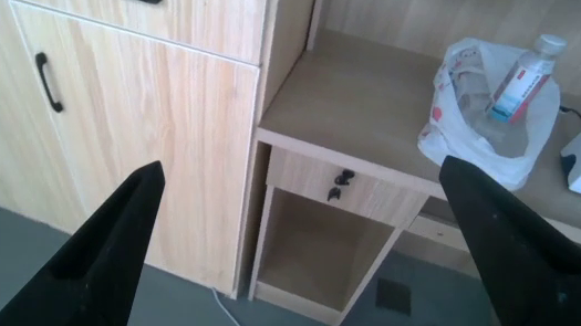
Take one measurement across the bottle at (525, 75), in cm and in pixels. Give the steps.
Real size ≈ 5.2 cm
Endpoints: (512, 67), (541, 86)
Apparent size = √((541 − 512)² + (86 − 67)²) = 35 px
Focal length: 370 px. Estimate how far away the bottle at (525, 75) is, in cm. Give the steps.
Distance from the camera = focal length × real size / apparent size = 370 × 5.2 / 35 = 55.0 cm
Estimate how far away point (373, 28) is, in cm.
81.6
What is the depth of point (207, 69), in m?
0.544
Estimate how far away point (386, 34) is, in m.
0.816
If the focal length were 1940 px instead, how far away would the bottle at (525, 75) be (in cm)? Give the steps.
Distance from the camera = focal length × real size / apparent size = 1940 × 5.2 / 35 = 288.2 cm
